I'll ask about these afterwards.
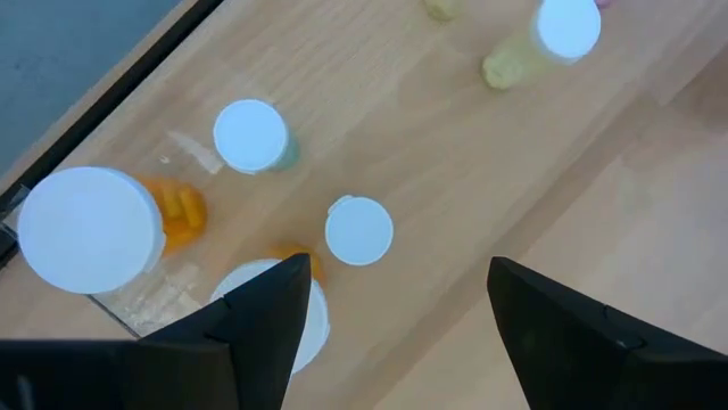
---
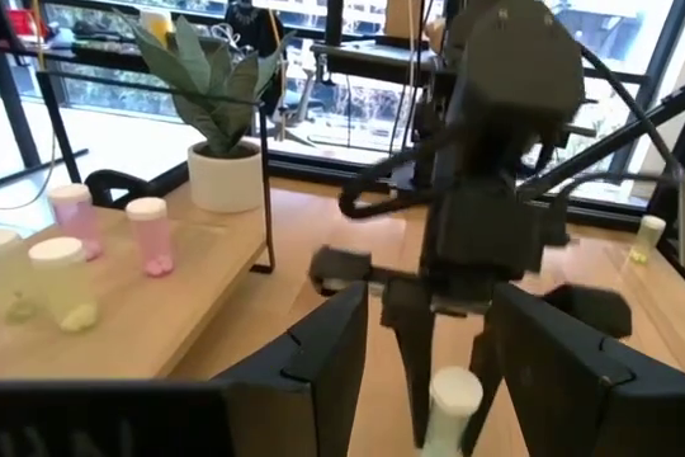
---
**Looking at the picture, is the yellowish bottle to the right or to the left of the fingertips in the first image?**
right

